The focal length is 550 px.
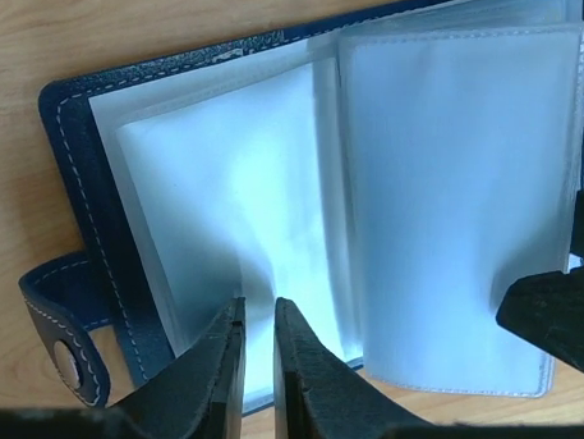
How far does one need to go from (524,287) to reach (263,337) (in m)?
0.068

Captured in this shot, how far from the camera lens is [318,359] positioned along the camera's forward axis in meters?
0.100

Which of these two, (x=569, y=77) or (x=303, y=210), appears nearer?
(x=569, y=77)

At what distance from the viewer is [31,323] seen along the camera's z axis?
13.2 centimetres

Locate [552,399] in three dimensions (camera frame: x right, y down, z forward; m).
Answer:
(0.104, 0.072, 0.222)

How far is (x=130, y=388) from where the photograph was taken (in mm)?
145

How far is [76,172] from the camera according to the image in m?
0.122

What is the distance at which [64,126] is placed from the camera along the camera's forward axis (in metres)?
0.120

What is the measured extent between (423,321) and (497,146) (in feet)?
0.164

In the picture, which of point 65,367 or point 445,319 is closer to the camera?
point 65,367

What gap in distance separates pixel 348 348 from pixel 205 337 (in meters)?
0.068

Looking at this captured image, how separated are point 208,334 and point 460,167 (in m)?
0.071

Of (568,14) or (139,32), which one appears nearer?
(139,32)

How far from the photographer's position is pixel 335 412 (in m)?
0.076

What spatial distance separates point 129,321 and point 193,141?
4.7cm

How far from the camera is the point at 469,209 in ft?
0.448

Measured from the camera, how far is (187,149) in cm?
12.7

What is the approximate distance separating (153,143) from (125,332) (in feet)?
0.155

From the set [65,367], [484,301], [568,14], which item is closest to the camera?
[65,367]

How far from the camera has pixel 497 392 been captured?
0.153m

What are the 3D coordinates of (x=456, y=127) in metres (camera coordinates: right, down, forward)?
(0.038, -0.021, 0.131)

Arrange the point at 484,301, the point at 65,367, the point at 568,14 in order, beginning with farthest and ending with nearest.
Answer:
the point at 568,14 → the point at 484,301 → the point at 65,367

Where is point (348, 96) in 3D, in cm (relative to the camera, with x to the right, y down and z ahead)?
(1.3, -3.0, 13.7)
